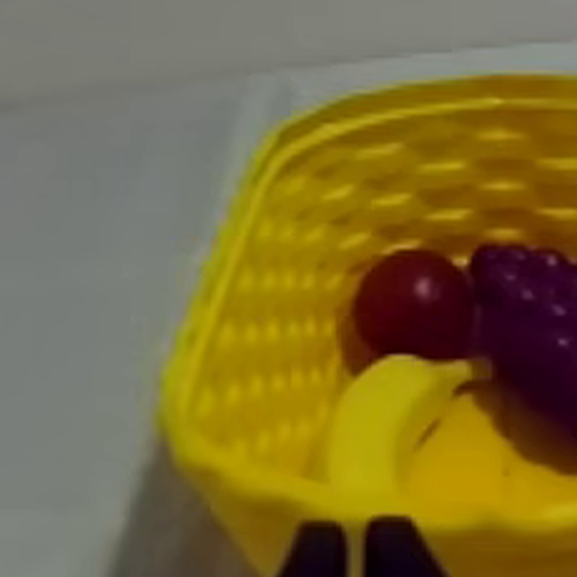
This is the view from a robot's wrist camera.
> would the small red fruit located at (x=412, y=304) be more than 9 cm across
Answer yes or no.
No
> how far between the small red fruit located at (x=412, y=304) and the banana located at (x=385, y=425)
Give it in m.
About 0.065 m
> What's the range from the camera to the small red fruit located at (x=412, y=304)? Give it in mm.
About 390 mm
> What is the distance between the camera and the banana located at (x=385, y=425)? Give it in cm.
About 34.3 cm
